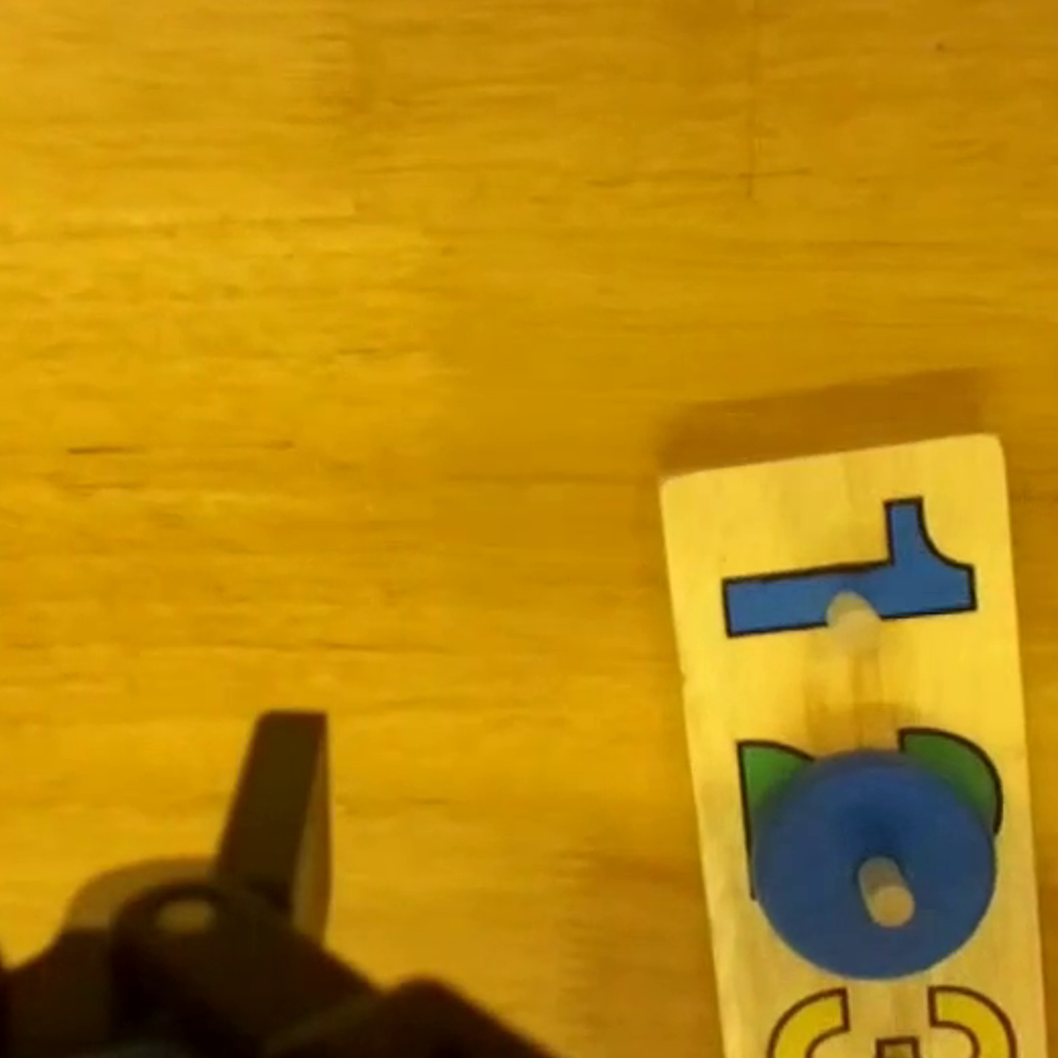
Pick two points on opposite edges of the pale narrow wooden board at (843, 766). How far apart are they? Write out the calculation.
Physical size ≈ 5.5 cm
Edges: (693, 779), (1026, 751)
Apparent size = √((1026 − 693)² + (779 − 751)²) = 334 px
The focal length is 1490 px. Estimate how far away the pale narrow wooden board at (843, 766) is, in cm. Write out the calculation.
Distance = focal length × physical size / apparent size = 1490 × 5.5 / 334 = 24.5 cm
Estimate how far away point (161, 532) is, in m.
0.259
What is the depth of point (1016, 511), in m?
0.244
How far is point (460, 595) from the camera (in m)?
0.257
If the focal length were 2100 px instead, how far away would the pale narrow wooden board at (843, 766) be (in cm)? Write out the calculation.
Distance = focal length × physical size / apparent size = 2100 × 5.5 / 334 = 34.6 cm
